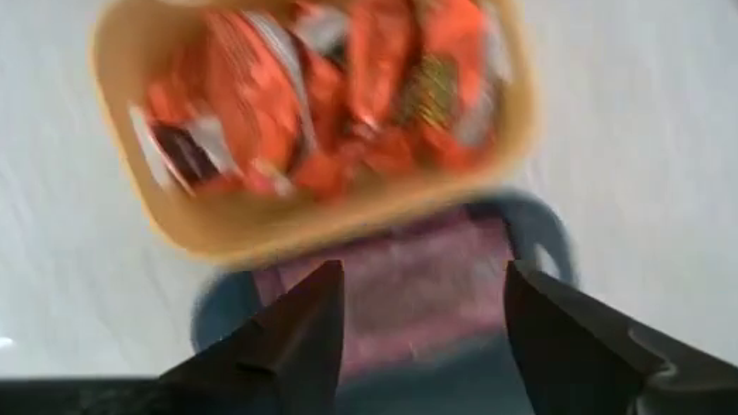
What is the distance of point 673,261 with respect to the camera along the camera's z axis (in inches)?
10.03

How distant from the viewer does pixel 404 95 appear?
198 millimetres

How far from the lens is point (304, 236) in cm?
17.9

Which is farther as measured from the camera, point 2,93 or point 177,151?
point 2,93

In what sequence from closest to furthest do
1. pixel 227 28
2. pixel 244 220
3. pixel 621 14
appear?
pixel 227 28 → pixel 244 220 → pixel 621 14

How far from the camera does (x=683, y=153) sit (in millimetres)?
247

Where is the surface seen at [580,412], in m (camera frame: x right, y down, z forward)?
(0.035, 0.034, 0.074)

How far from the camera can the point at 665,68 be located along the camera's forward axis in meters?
0.24

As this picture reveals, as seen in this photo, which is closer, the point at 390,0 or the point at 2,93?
the point at 390,0

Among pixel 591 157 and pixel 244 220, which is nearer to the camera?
pixel 244 220

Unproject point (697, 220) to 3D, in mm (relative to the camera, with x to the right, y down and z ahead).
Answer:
(187, 8, 253)

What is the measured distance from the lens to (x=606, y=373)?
0.218 ft

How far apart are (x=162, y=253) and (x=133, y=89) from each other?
0.09m

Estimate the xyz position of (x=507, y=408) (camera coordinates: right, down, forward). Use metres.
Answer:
(0.063, 0.092, 0.206)

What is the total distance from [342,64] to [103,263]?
0.503ft

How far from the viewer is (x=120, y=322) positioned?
0.775 ft

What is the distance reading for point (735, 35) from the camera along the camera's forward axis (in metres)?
0.24

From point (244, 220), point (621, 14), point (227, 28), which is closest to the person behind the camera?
point (227, 28)

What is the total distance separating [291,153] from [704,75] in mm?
227

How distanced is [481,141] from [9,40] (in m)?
0.22

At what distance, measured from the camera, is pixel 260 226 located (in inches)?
7.88

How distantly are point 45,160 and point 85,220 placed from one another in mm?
33

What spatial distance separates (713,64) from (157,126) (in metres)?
0.28
